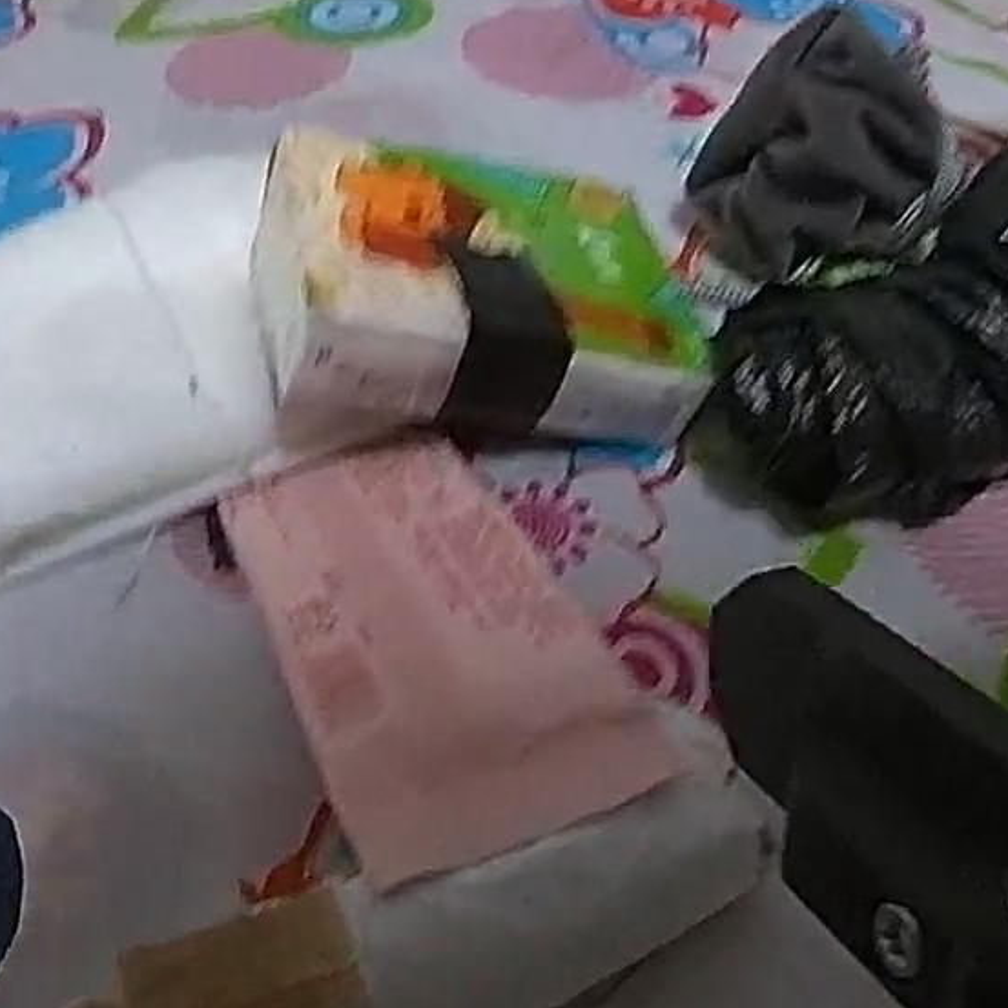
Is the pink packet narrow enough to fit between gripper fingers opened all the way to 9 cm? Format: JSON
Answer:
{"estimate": true}
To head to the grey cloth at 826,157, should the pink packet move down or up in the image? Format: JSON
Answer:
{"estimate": "up"}
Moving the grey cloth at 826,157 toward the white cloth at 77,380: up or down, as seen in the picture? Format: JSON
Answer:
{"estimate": "down"}
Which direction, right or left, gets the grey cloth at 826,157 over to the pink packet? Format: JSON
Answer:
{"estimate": "left"}
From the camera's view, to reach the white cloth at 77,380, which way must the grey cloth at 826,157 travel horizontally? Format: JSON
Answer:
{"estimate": "left"}
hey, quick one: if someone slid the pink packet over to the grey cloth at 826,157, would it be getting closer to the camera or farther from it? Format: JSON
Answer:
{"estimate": "farther"}
